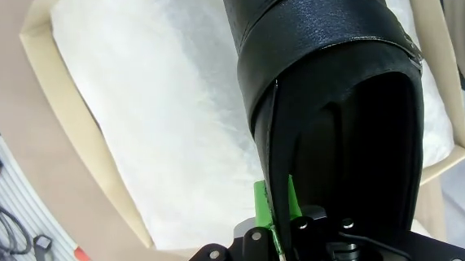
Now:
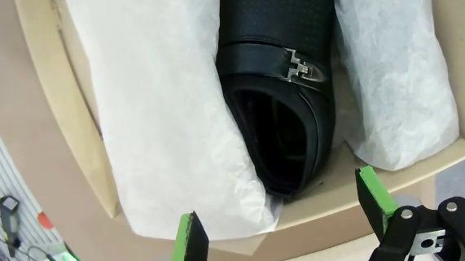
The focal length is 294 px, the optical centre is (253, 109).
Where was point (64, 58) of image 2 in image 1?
[87, 112]
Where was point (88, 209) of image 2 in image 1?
[125, 242]
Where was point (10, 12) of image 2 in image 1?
[27, 72]
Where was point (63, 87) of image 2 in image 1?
[90, 138]
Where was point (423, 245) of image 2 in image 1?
on the gripper
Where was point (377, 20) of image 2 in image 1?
hidden
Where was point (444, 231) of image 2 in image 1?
on the gripper
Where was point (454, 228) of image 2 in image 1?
on the gripper
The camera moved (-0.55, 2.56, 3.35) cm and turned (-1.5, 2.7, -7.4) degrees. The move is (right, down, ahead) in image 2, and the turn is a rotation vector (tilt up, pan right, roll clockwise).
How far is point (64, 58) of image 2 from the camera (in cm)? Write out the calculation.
Match in image 1: (87, 112)
Lens distortion: too large to triangulate
Depth by eye: about 29.2 cm
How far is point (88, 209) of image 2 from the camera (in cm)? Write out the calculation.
Match in image 1: (125, 242)
Lens distortion: too large to triangulate
Depth by eye: about 38.9 cm
